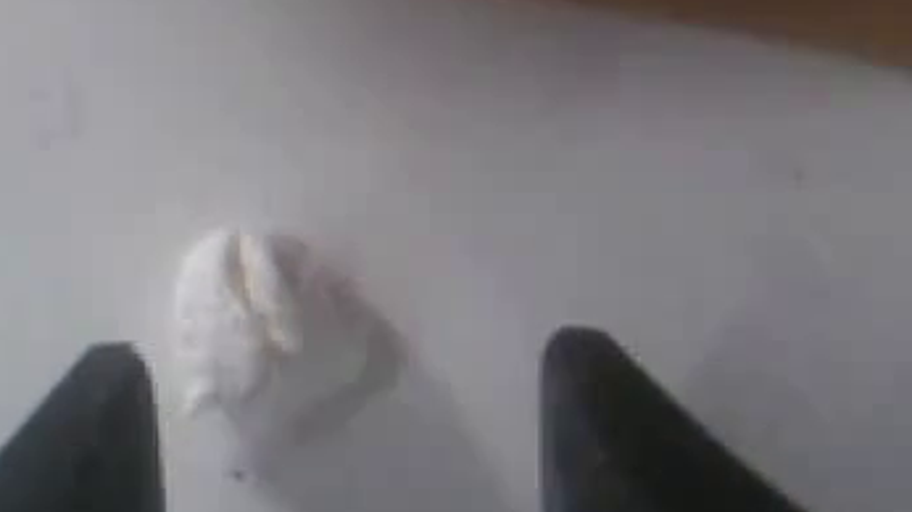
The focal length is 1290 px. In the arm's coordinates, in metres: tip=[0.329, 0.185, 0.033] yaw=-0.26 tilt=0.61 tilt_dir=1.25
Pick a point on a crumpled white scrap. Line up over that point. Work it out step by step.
Crumpled white scrap: at (243, 312)
Going straight down, the gripper lands at: (374, 462)
Offset right in the picture ≈ -0.015 m
Offset up in the picture ≈ 0.016 m
Picture right, in the arm's axes = (cos(yaw), sin(yaw)) = (cos(-0.26), sin(-0.26)) = (0.966, -0.257)
Picture up, in the arm's axes = (-sin(yaw), cos(yaw)) = (0.257, 0.966)
Move = offset right · picture right + offset up · picture up = -0.015 · (0.966, -0.257) + 0.016 · (0.257, 0.966) = (-0.010, 0.019) m
New position = tip + move = (0.329, 0.185) + (-0.010, 0.019) = (0.319, 0.204) m
Distance to move = √((-0.010)² + 0.019²) = 0.021 m
Lined up to begin with (within 0.02 m)? 0.021 ≥ 0.02, so no
